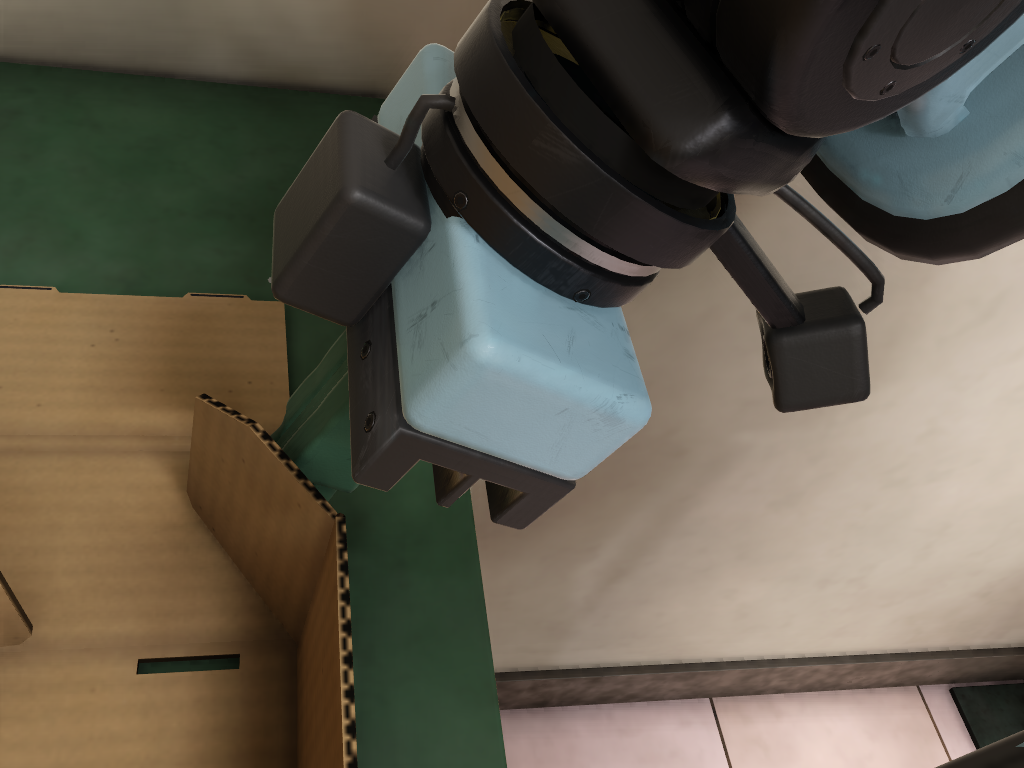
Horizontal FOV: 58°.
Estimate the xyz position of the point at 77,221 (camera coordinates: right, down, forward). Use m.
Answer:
(-0.181, -0.068, 0.387)

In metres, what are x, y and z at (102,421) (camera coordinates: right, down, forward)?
(-0.140, 0.013, 0.318)

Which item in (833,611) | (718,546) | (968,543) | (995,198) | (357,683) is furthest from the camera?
(833,611)

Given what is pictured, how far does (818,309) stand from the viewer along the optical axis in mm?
232

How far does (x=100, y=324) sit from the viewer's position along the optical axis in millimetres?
346

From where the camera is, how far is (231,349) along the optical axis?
1.152 feet

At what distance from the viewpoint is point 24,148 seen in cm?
41.1

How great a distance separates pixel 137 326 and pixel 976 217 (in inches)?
11.13

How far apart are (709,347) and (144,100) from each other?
41.9 cm

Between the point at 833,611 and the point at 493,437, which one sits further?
the point at 833,611

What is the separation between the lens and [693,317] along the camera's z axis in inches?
26.18

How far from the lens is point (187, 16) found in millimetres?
454

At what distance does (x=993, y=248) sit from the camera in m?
0.234

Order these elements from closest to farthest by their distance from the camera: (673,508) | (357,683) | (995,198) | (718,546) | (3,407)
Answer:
1. (995,198)
2. (357,683)
3. (3,407)
4. (673,508)
5. (718,546)

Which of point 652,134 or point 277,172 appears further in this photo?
point 277,172

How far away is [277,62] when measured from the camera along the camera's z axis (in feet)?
1.569

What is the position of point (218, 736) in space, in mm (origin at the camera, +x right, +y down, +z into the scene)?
(-81, 97, 256)

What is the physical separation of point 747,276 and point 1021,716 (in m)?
1.284

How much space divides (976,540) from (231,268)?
2.887 feet

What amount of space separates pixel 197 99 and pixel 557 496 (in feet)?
1.134

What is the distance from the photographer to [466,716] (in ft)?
0.907

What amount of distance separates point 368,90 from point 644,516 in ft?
1.629
